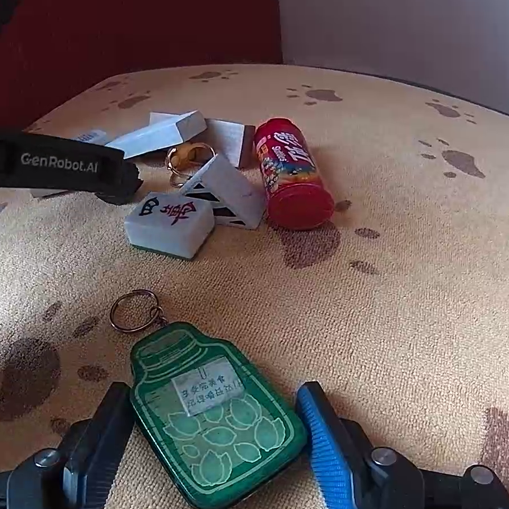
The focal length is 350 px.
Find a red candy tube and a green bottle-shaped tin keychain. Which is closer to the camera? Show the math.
Red candy tube: pixel (299, 204), depth ~ 16.6 cm
Green bottle-shaped tin keychain: pixel (220, 430), depth ~ 10.1 cm
Depths: 10.1 < 16.6
Closer: green bottle-shaped tin keychain
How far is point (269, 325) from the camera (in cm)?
14.6
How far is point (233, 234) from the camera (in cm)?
18.5
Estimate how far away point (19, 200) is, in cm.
24.8
